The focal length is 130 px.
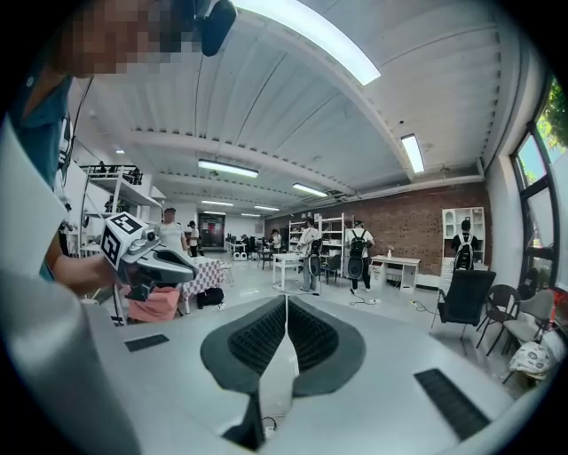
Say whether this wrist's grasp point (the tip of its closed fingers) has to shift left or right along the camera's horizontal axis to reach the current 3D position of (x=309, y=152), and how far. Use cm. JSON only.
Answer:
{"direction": "right", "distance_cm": 51.5}

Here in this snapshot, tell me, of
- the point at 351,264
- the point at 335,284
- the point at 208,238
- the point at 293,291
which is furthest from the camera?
the point at 208,238

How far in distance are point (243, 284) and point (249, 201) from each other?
425.0 cm

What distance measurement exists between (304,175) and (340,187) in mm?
1478

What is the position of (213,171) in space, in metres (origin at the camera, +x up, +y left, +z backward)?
(1.321, 1.707, -2.814)

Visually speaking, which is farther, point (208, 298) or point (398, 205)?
point (398, 205)

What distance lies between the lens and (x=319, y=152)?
2625mm

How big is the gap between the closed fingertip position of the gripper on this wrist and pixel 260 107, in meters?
2.33

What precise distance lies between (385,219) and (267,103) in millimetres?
4340

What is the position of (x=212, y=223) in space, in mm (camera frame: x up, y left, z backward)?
(231, 3834, -6523)

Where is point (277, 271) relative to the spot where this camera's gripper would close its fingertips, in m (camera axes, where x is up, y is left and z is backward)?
(-1.594, 0.311, -4.820)

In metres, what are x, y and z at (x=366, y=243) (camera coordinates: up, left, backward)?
(-0.357, -1.787, -2.721)

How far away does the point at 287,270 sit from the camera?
16.964 feet

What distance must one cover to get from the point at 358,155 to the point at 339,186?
157.0 centimetres

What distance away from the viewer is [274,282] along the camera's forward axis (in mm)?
3566

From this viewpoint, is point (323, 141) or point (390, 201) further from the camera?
point (390, 201)

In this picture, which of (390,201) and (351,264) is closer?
(351,264)

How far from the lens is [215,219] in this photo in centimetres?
657.8

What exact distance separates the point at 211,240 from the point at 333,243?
19.369 feet

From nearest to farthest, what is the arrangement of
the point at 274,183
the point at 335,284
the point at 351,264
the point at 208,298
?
the point at 208,298, the point at 351,264, the point at 335,284, the point at 274,183

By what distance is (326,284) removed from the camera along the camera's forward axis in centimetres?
361.5

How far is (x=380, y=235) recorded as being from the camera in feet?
12.58

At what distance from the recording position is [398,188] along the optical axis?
3034 mm

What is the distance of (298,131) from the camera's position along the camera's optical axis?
205.2cm

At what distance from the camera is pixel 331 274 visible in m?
4.65

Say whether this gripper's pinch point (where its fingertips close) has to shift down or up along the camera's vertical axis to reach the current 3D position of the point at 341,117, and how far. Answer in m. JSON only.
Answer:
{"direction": "up", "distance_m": 1.730}

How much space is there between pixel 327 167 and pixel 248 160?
196.7 centimetres
